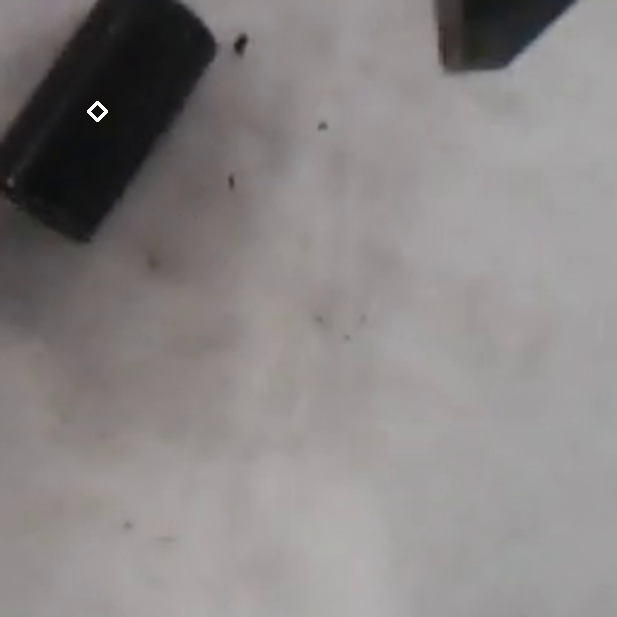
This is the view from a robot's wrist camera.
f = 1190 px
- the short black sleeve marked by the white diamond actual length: 0.03 m
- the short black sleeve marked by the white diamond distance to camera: 0.15 m
